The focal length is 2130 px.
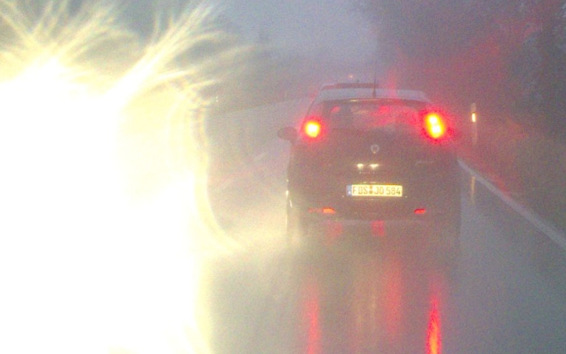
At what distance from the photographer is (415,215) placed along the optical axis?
19196mm

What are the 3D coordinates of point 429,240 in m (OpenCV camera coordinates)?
(1.32, 0.57, 19.23)

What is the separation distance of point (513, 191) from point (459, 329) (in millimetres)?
1330

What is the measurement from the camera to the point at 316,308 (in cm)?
1914

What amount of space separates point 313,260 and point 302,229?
1.07ft

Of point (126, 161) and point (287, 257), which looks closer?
point (287, 257)

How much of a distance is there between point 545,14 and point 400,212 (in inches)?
1596

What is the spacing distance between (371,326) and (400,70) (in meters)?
2.31

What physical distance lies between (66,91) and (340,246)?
9311mm

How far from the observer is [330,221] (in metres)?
19.3

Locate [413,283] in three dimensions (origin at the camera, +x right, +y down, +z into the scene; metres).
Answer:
(1.17, 0.95, 19.24)

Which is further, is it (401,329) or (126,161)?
(126,161)

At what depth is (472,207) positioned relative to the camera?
63.0 ft

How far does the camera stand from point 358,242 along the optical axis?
19282mm

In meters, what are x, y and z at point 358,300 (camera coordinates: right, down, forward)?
(0.69, 1.11, 19.25)

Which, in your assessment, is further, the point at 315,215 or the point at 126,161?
the point at 126,161

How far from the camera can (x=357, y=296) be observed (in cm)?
1921

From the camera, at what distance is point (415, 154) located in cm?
1917

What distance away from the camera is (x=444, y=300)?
63.3 ft

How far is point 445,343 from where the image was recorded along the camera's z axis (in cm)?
1917

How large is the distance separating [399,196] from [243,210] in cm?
143
